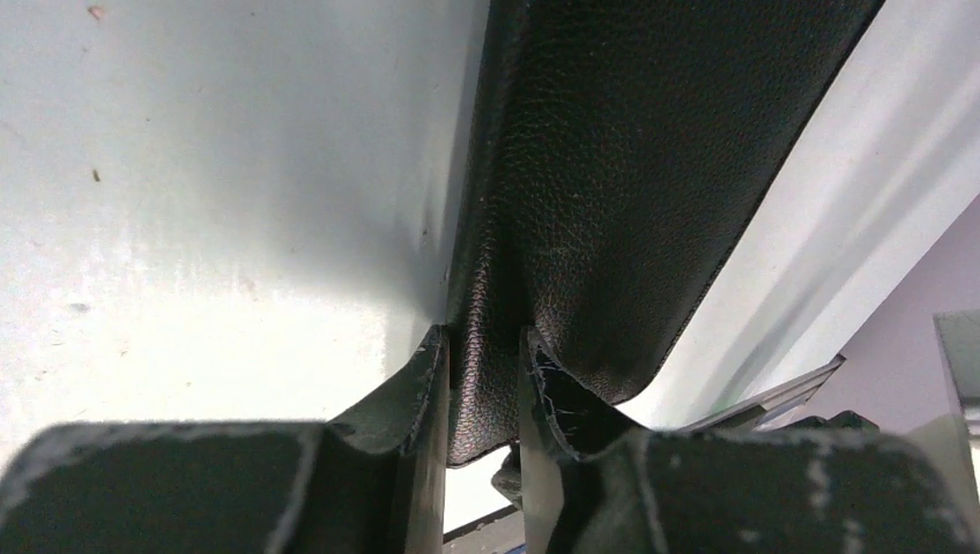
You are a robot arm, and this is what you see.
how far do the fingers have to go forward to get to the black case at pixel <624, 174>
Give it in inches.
1.2 in in the pointing direction.

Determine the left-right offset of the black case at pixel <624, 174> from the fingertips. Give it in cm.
3.8 cm to the right or so.

